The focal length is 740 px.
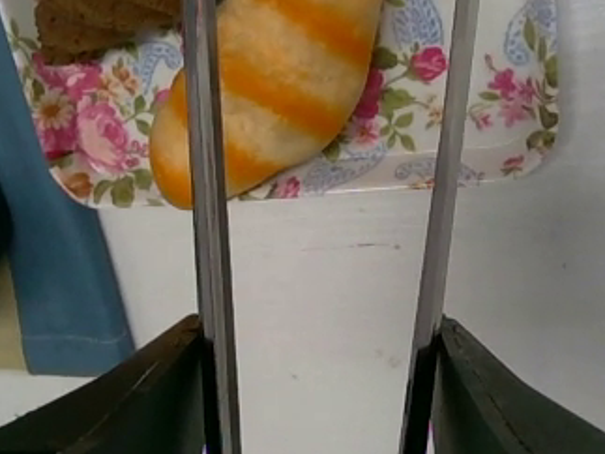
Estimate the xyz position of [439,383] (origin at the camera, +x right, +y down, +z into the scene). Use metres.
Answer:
(0.025, 0.028, 0.131)

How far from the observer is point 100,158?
12.99 inches

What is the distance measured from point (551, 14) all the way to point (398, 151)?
77 mm

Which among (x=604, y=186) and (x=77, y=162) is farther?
(x=77, y=162)

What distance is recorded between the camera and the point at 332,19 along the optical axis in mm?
240

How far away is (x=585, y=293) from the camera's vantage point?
0.281 meters

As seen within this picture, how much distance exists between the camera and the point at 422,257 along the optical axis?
299 millimetres

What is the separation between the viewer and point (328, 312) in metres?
0.323

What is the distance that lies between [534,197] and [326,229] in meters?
0.086

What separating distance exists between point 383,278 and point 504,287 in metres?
0.051

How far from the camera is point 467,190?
282 mm

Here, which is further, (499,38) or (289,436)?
(289,436)

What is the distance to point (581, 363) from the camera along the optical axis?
292mm

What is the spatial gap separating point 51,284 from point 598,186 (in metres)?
0.252

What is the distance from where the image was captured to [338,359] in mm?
330

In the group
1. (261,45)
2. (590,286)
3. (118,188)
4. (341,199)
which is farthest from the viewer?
(118,188)

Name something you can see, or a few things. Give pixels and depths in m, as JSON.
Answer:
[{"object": "long orange-striped roll", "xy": [268, 53], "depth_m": 0.245}, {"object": "floral rectangular tray", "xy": [493, 90], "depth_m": 0.263}]

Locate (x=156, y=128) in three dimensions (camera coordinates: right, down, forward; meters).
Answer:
(-0.053, -0.036, 0.276)
